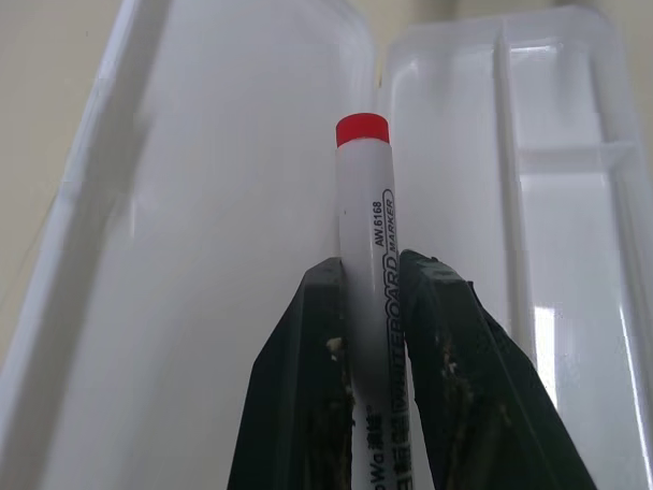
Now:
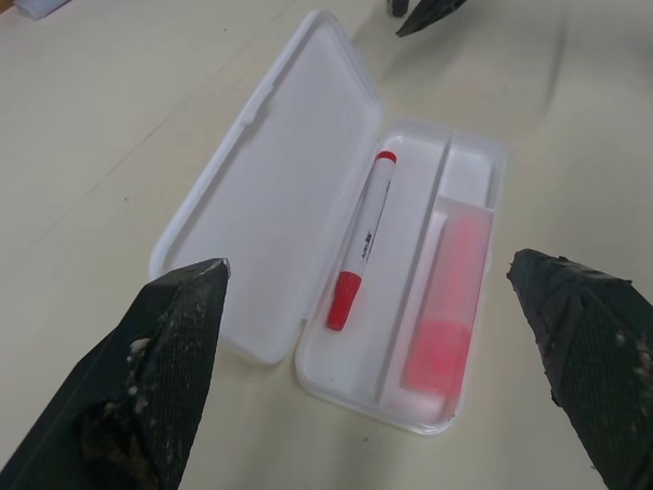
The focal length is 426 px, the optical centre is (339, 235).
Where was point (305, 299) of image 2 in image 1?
hidden
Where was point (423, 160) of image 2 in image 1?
[465, 90]
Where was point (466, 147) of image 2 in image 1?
[533, 40]
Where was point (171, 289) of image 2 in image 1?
on the gripper
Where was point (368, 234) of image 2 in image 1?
hidden
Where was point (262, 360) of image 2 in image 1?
out of view
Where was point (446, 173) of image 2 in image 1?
[512, 100]
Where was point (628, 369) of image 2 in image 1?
on the gripper
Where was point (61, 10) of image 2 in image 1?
out of view
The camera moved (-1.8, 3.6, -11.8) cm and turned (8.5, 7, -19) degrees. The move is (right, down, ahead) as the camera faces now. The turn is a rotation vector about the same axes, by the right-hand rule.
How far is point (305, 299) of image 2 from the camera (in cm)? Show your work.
Same point in image 1: hidden, so can't triangulate
Estimated depth ≈ 23.7 cm
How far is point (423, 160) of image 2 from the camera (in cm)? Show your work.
Same point in image 1: (465, 90)
Lens distortion: small
Without the rotation = (465, 90) rotated by (-8.5, -7, 19) degrees = (435, 197)
Shift in y = 197 − 160 = 37 px
Pixels from centre = 197 − 235 = -38 px
Depth = (focal length × move down − pixels from centre × move ahead) ÷ shift = (426 × 3.6 − (-38) × (-11.8)) ÷ 37 = (1533.6 − 448.4) ÷ 37 = 1085.2 ÷ 37 = 29.3 cm
